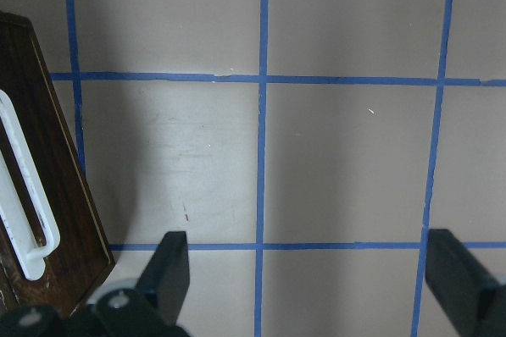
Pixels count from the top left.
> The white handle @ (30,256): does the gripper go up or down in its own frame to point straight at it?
down
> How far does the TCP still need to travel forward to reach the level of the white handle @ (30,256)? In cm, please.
18.6 centimeters
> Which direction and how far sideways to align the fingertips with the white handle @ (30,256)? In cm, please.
left by 24.6 centimeters
